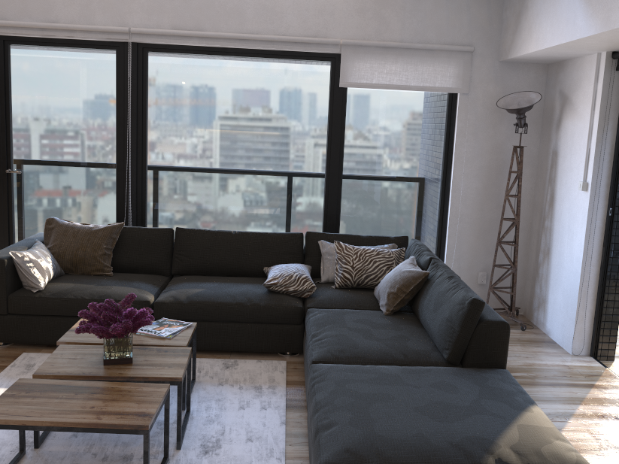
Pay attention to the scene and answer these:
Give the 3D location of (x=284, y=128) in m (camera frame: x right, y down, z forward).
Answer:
(-0.20, -0.83, 5.37)

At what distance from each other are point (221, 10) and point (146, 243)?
73.5 inches

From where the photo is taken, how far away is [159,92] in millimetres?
5290

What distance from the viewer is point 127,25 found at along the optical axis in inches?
202

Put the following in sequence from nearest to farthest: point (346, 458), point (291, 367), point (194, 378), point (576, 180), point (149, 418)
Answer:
point (346, 458) → point (149, 418) → point (194, 378) → point (291, 367) → point (576, 180)

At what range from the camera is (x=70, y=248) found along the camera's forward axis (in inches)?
184

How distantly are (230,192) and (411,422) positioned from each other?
3218mm

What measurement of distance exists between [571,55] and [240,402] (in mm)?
3212

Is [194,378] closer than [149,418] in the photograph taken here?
No

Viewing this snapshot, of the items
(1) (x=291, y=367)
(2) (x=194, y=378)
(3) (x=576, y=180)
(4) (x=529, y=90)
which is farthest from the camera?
(4) (x=529, y=90)

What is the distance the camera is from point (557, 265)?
491 cm

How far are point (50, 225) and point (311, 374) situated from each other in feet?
8.44

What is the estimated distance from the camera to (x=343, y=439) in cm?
245

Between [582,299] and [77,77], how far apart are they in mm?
4119

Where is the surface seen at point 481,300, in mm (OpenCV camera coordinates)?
(852, 339, 3289)

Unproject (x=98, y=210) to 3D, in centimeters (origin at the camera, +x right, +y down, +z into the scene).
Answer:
(-171, -18, 543)

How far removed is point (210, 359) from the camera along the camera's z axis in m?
4.21

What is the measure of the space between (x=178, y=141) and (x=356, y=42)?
1.61 m

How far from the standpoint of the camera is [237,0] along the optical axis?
201 inches

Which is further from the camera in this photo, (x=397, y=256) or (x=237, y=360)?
(x=397, y=256)

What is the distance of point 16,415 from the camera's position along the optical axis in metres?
2.55

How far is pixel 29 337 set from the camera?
424 cm

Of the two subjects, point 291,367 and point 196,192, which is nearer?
point 291,367
